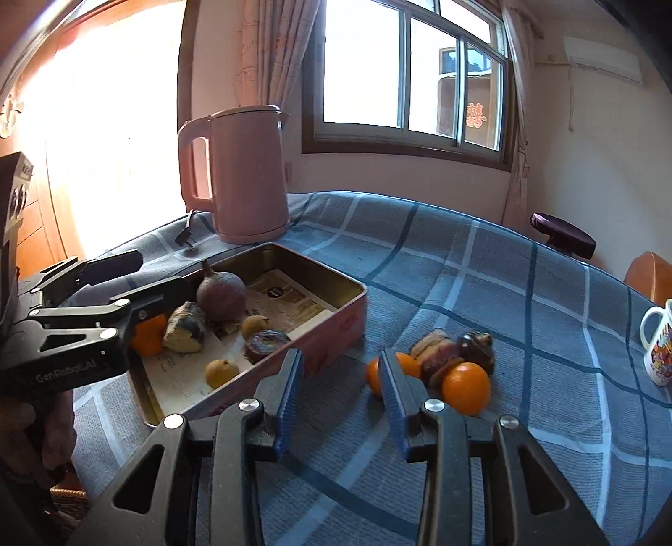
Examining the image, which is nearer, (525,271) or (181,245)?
(525,271)

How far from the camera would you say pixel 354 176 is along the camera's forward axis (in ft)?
3.990

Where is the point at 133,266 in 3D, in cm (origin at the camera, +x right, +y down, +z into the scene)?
(-16.8, -1.9, 16.2)

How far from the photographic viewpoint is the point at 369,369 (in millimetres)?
174

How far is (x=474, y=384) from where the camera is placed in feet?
0.495

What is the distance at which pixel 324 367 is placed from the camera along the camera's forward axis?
7.97 inches

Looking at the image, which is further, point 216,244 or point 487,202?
point 487,202

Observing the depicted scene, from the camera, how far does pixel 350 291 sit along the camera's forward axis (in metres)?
0.237

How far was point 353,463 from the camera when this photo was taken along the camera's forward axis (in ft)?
0.441

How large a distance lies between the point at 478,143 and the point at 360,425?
2.207 m

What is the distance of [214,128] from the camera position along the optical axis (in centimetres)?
31.3

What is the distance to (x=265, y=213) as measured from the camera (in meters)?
0.402

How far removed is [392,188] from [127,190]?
1.375 meters

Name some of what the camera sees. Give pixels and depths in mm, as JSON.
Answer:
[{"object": "dark passion fruit", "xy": [266, 342], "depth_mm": 188}, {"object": "pink metal tin", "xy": [336, 332], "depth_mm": 198}, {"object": "blue checked tablecloth", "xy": [483, 269], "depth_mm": 321}]

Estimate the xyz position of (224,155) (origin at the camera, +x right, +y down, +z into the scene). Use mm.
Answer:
(-181, -211, 338)

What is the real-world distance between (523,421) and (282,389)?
0.192m

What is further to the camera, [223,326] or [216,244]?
[216,244]

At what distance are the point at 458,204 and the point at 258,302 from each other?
69.48 inches
